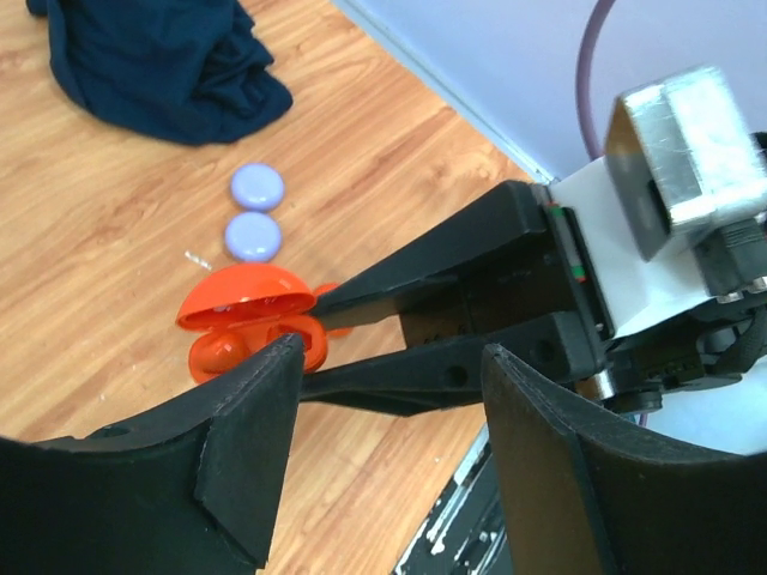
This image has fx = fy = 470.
If the end effector travels 11 centimeters straight along where it's pointed, does it stop short of the round lilac puck @ (252, 236)? Yes
Is the round lilac puck @ (252, 236) right of the gripper or left of it? Left
Quick check: fingertips to the dark blue cloth @ (163, 68), along the approach axis, how far? 32.2 centimeters
Depth reading at the orange-red charging case @ (246, 304)? 15.4 centimeters
